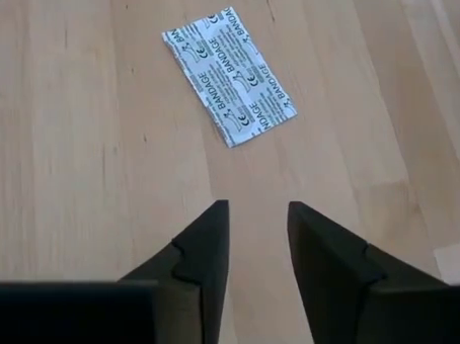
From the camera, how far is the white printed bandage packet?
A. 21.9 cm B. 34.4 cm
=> A
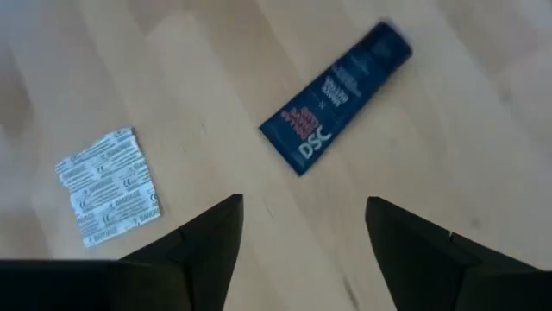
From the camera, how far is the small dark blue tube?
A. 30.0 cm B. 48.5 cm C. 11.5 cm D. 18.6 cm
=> D
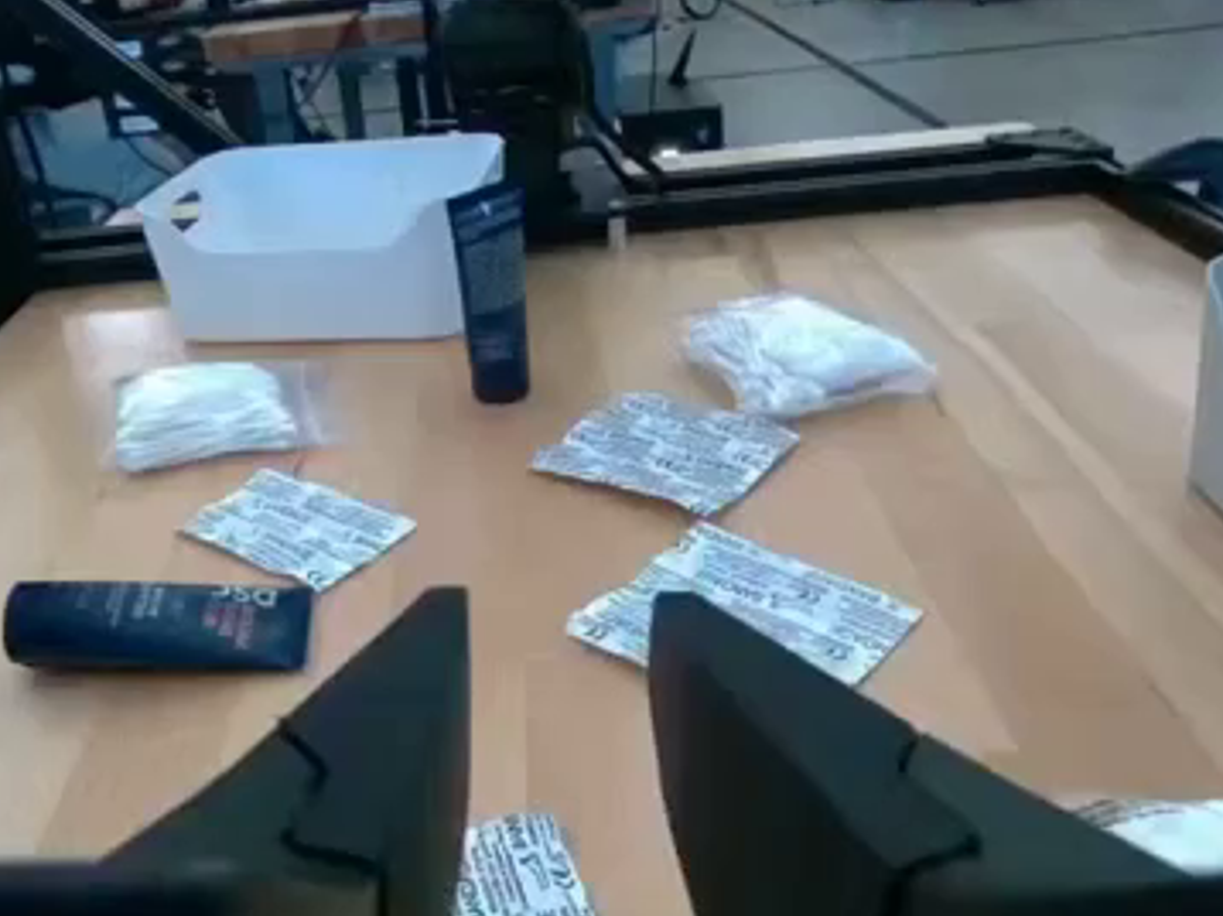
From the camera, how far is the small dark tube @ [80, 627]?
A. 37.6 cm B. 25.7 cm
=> A
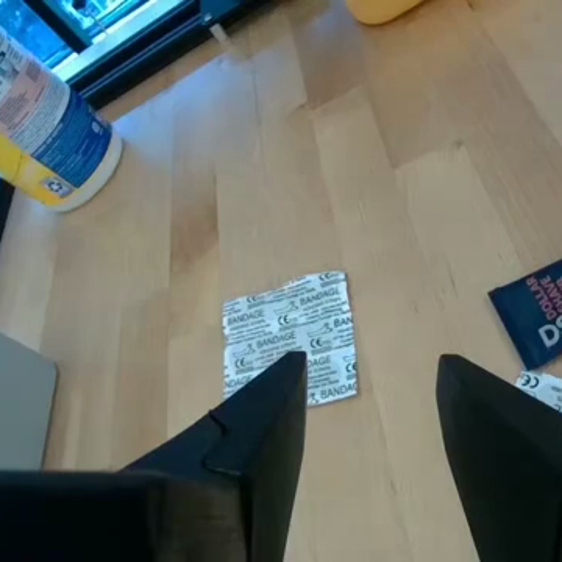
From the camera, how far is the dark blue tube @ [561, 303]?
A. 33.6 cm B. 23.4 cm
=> B
